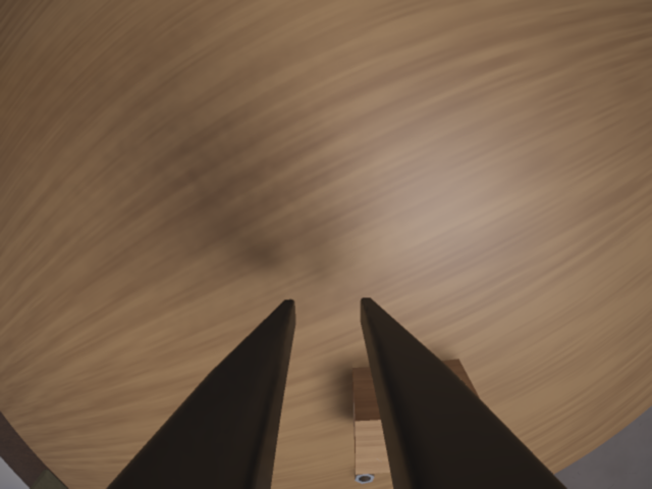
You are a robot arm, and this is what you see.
[request] How far does the nut at (364, 478) sit from the spot at pixel (152, 117)? Reply in plain English.
[reply] Somewhere around 0.269 m.
[request] What's the depth to the nut at (364, 478)? Reply in plain English.
[reply] It's 0.194 m away.
[request] If I'm looking through this camera, how far away is the spot at pixel (391, 38)? Reply in plain English.
[reply] It's roughly 0.125 m from the lens.
[request] Distance of the spot at pixel (110, 213) from camera < 0.09 m?
[reply] no
